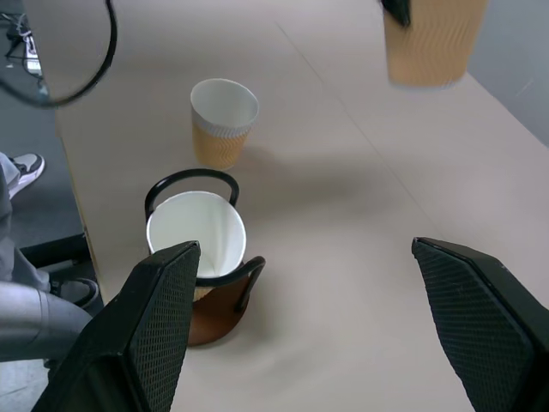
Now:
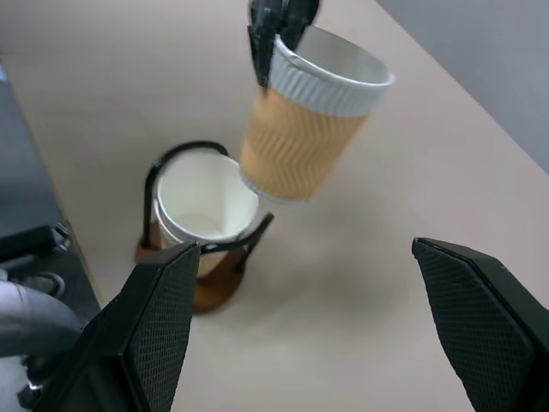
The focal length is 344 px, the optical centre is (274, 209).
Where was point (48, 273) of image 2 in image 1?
[85, 279]
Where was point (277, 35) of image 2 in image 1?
moved
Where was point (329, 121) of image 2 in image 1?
moved
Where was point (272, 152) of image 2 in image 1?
moved
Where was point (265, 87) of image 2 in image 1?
moved
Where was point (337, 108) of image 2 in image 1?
moved
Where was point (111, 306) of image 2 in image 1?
on the gripper
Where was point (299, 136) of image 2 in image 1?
moved
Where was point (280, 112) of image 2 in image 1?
moved
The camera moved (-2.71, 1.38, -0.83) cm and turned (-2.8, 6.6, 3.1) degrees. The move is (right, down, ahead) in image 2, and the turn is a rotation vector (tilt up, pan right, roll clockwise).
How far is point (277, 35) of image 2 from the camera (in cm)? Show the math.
Same point in image 1: it moved, so can't triangulate
Depth by eye ≈ 16.7 cm
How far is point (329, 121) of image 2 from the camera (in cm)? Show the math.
Same point in image 1: it moved, so can't triangulate
Depth by eye ≈ 17.4 cm
